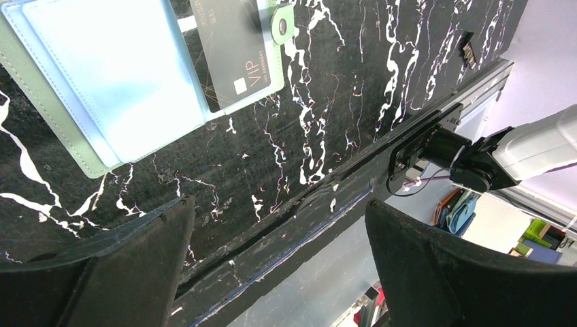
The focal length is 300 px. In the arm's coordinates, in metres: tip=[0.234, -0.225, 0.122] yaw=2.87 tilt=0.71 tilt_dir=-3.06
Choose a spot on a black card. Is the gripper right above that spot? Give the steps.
Black card: pixel (225, 41)
Spot straight below the gripper: (194, 126)
Offset right in the image: about 0.031 m
Offset up in the image: about 0.053 m
Image right, in the arm's axes = (cos(yaw), sin(yaw)) = (cos(2.87), sin(2.87)) = (-0.963, 0.268)
Image up, in the arm's axes = (-sin(yaw), cos(yaw)) = (-0.268, -0.963)
Move = offset right * image right + offset up * image up = 0.031 * (-0.963, 0.268) + 0.053 * (-0.268, -0.963) = (-0.044, -0.043) m
Target = tip + move = (0.234, -0.225) + (-0.044, -0.043) = (0.190, -0.268) m
Length of the move = sqrt((-0.044)^2 + (-0.043)^2) = 0.062 m
Lined up (within 0.02 m)? 0.062 >= 0.02, so no
